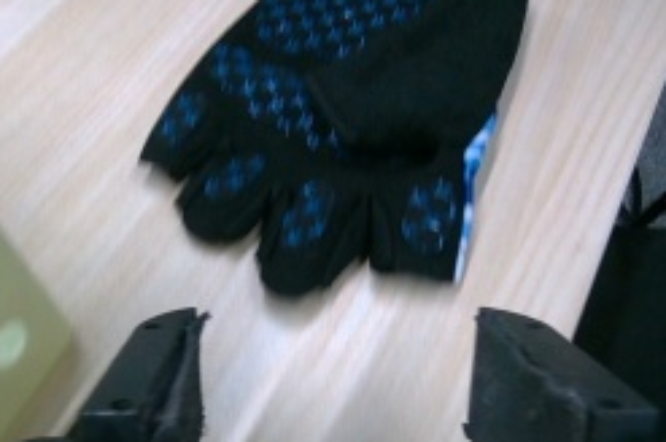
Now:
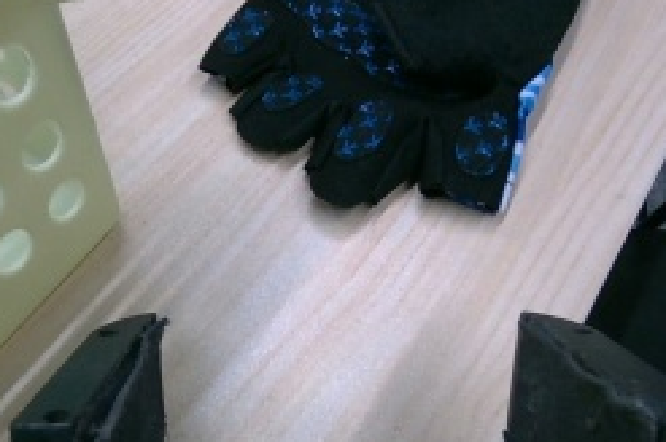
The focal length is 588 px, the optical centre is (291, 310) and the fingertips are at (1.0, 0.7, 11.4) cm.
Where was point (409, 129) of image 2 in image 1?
[353, 209]
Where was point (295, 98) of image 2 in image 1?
[237, 185]
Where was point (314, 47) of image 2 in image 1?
[252, 126]
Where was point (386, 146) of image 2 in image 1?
[332, 230]
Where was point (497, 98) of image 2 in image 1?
[440, 164]
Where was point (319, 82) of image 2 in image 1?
[261, 163]
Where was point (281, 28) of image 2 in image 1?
[217, 111]
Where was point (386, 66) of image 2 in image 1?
[329, 135]
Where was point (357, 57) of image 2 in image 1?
[297, 132]
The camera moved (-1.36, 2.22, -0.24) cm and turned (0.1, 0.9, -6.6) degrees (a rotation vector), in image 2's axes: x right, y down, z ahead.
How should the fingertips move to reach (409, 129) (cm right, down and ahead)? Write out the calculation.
Same point in image 1: (353, 209)
Lens distortion: small
Corrected for the turn = (353, 209) rotated by (-0.1, -0.9, 6.6) degrees = (355, 217)
Parallax in y = 217 - 129 = 88 px
Pixels from centre = 217 - 310 = -93 px
Depth = (focal length * move down - pixels from centre * move ahead) / parallax = (588 * 2.22 - (-93) * (-0.24)) / 88 = (1305.36 - 22.32) / 88 = 1283.04 / 88 = 14.6 cm
Right of the camera = (x - centre x) * depth / focal length = (409 - 291) * 14.6 / 588 = 2.9 cm
Down from the camera = (y - centre y) * depth / focal length = (129 - 310) * 14.6 / 588 = -4.5 cm
Offset = (right, down, depth) - fingertips = (2.9, -4.5, 14.6) - (1.0, 0.7, 11.4) = (1.9, -5.2, 3.2) cm
Between the fingers? no
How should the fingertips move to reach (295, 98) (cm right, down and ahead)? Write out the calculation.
Same point in image 1: (237, 185)
Lens distortion: small
Corrected for the turn = (237, 185) rotated by (-0.1, -0.9, 6.6) degrees = (242, 180)
Parallax in y = 180 - 98 = 82 px
Pixels from centre = 180 - 310 = -130 px
Depth = (focal length * move down - pixels from centre * move ahead) / parallax = (588 * 2.22 - (-130) * (-0.24)) / 82 = (1305.36 - 31.2) / 82 = 1274.16 / 82 = 15.5 cm
Right of the camera = (x - centre x) * depth / focal length = (295 - 291) * 15.5 / 588 = 0.1 cm
Down from the camera = (y - centre y) * depth / focal length = (98 - 310) * 15.5 / 588 = -5.6 cm
Offset = (right, down, depth) - fingertips = (0.1, -5.6, 15.5) - (1.0, 0.7, 11.4) = (-0.9, -6.3, 4.1) cm
Between the fingers? no
